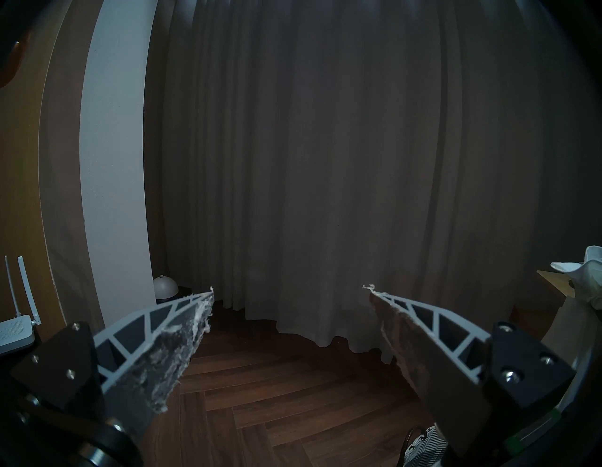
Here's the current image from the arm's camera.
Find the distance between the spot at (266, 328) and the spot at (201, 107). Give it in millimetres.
1440 millimetres

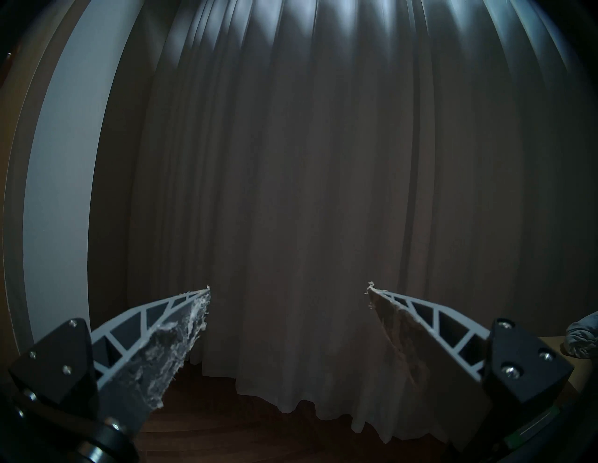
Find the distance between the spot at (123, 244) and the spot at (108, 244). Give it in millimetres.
105 millimetres

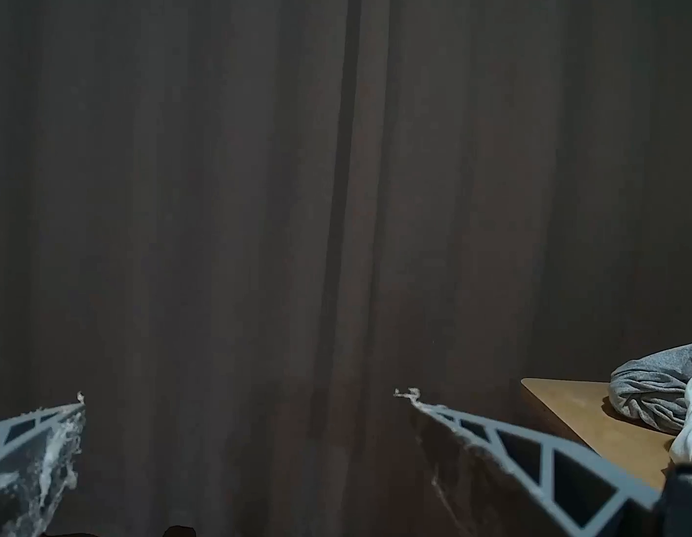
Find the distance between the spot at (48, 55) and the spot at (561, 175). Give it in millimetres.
1199 millimetres

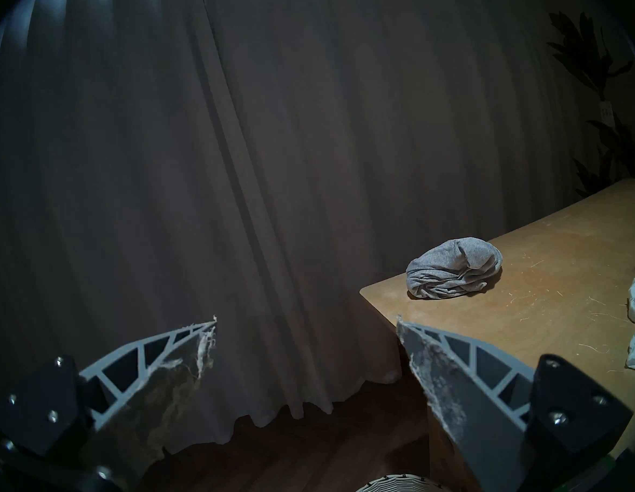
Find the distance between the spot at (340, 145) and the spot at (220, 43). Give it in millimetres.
560 millimetres

